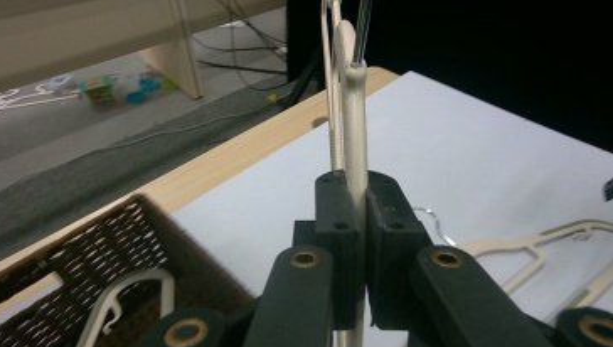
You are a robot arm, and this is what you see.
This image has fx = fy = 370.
### Check which of point (263, 245) and point (39, 51) is farther from the camera.
point (39, 51)

### Check which of point (325, 138) and point (150, 144) is farther from the camera.
point (150, 144)

### Check which of point (12, 243) and point (265, 78) is farther from the camera.
point (265, 78)

### I'm wondering how far point (39, 51) is from point (150, 144). (Unit: metres) Number only.
0.48

### Tell me if point (21, 85) is nearer to the camera than 3 m. Reply YES or NO.
YES

